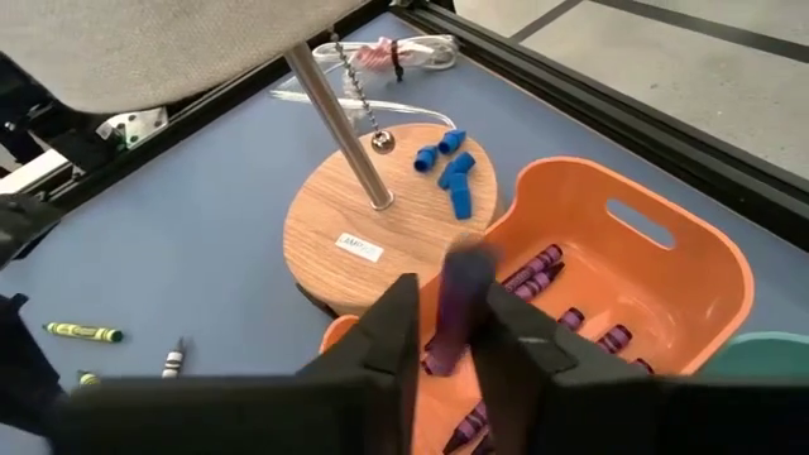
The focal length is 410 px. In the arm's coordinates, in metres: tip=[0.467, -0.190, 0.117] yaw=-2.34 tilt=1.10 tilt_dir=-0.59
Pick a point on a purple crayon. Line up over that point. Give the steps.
Purple crayon: pixel (458, 303)
Where the gripper would land: (507, 417)
Offset right in the image ≈ 0.008 m (measured parallel to the ground, though from here the point appears left of the landing spot)
Offset up in the image ≈ -0.012 m (measured parallel to the ground, though from here the point appears above the landing spot)
Image right, in the arm's axes = (cos(yaw), sin(yaw)) = (cos(-2.34), sin(-2.34)) = (-0.696, -0.718)
Image up, in the arm's axes = (-sin(yaw), cos(yaw)) = (0.718, -0.696)
Move = offset right * image right + offset up * image up = 0.008 * (-0.696, -0.718) + (-0.012) * (0.718, -0.696) = (-0.014, 0.003) m
Goal = tip + move = (0.467, -0.190) + (-0.014, 0.003) = (0.453, -0.187) m
Length of the move = sqrt((-0.014)^2 + 0.003^2) = 0.014 m
Already lined up (within 0.02 m)? 0.014 < 0.02, so yes
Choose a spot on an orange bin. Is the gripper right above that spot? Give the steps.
Orange bin: pixel (657, 273)
Where the gripper would land: (507, 417)
Offset right in the image ≈ 0.080 m
Offset up in the image ≈ 0.047 m
Image right, in the arm's axes = (cos(yaw), sin(yaw)) = (cos(-2.34), sin(-2.34)) = (-0.696, -0.718)
Image up, in the arm's axes = (-sin(yaw), cos(yaw)) = (0.718, -0.696)
Move = offset right * image right + offset up * image up = 0.080 * (-0.696, -0.718) + 0.047 * (0.718, -0.696) = (-0.022, -0.090) m
Goal = tip + move = (0.467, -0.190) + (-0.022, -0.090) = (0.445, -0.280) m
Length of the move = sqrt((-0.022)^2 + (-0.090)^2) = 0.093 m
Lined up (within 0.02 m)? 0.093 >= 0.02, so no
